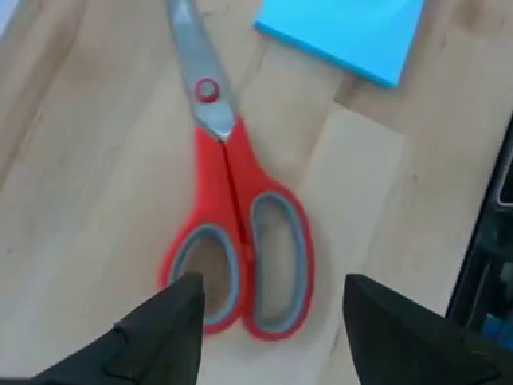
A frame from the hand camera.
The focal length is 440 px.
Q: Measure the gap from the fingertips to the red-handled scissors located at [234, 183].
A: 0.093 m.
